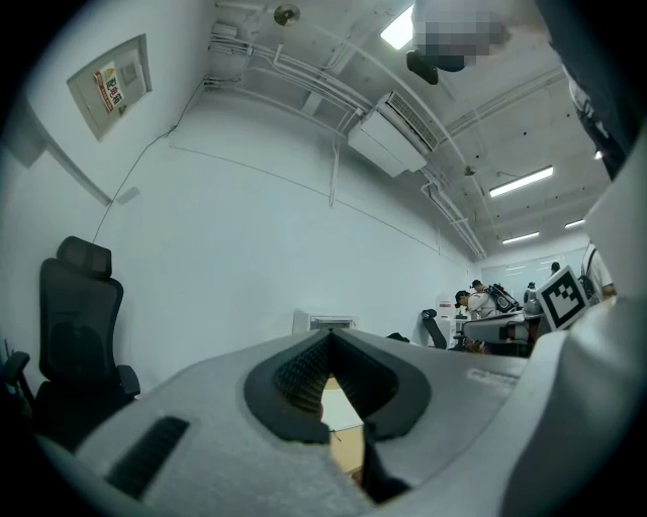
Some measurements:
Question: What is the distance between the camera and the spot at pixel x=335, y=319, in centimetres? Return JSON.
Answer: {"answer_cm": 98.1}

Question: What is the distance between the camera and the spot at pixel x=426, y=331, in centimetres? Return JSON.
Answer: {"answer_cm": 203.9}

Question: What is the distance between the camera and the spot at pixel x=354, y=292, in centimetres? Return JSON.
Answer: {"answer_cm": 144.4}

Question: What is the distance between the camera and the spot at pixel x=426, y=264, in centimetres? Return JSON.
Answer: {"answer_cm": 229.6}

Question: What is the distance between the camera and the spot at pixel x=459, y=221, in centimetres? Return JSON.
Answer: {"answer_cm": 243.6}

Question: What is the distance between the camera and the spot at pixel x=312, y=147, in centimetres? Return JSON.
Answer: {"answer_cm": 150.8}

